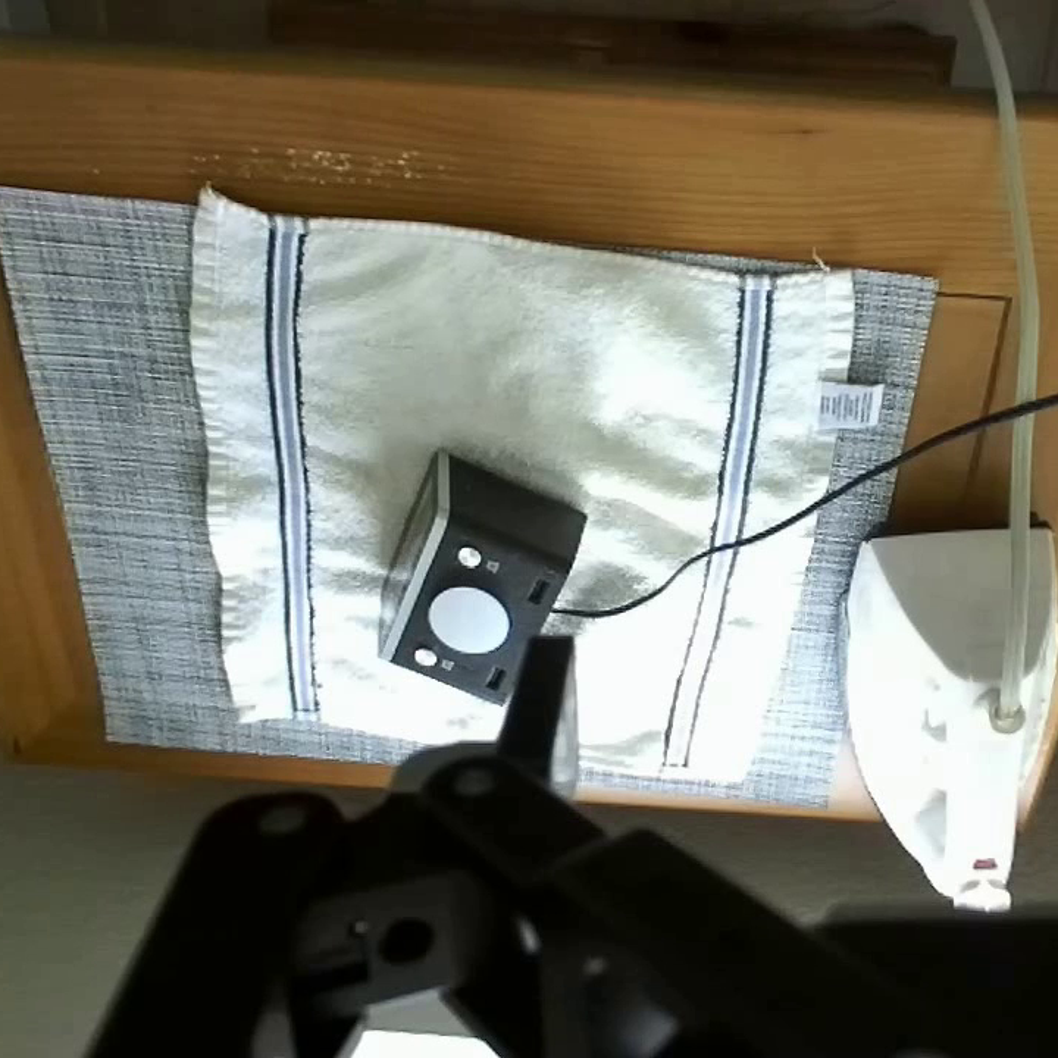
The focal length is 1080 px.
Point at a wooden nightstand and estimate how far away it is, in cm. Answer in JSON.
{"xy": [604, 147], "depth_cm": 48.1}
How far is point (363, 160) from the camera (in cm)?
48.8
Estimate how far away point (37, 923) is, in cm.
67.5
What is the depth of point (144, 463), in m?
0.573
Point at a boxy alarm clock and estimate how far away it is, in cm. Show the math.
Pixel: (487, 576)
Endpoints: (433, 679), (513, 482)
Size in pixels = sqrt((513 - 433)^2 + (679 - 482)^2) = 213 px
Physical size ≈ 10.8 cm
Depth = focal length * physical size / size in pixels = 1080 * 10.8 / 213 = 54.8 cm
